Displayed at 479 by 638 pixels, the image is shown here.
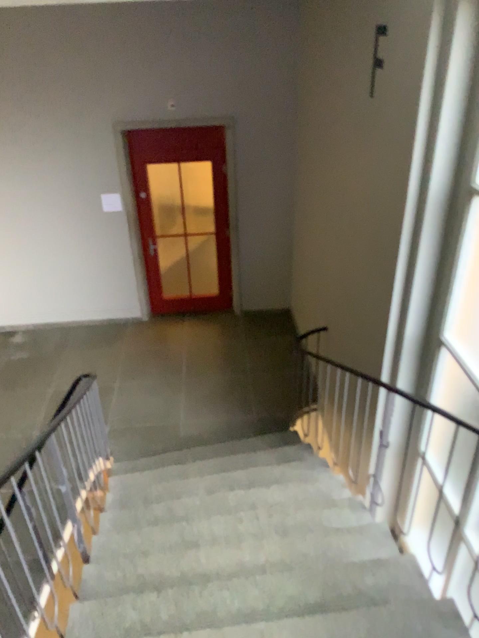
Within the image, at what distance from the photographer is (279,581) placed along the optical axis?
7.95 feet

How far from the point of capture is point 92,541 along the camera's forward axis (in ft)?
9.72

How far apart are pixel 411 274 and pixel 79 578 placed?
2388mm

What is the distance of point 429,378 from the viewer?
3.12 meters

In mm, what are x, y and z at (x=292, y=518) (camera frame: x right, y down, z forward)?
(307, 1185, 2994)

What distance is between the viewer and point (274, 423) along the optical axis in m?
4.87

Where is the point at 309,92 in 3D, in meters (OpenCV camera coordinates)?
(0.67, -2.08, 4.93)

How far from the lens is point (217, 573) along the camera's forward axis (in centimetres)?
251

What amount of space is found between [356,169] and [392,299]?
1086mm

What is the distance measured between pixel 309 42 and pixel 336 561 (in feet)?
14.5

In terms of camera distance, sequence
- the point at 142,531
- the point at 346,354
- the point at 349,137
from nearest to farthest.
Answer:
the point at 142,531 → the point at 349,137 → the point at 346,354

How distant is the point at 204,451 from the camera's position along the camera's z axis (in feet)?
14.3

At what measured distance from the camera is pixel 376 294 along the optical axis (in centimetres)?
346

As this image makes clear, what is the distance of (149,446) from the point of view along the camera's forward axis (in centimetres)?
456

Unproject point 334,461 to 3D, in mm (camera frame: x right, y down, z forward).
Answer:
(726, 1129, 3949)

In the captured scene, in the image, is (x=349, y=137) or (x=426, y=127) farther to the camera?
(x=349, y=137)

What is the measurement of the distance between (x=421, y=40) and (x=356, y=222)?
4.67 ft

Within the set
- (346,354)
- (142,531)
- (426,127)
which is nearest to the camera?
(426,127)

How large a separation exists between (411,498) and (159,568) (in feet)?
5.49

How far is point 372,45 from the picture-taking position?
3.18 metres

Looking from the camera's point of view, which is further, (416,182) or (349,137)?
(349,137)

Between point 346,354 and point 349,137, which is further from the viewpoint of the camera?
point 346,354

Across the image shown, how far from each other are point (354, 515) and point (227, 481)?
1006 mm
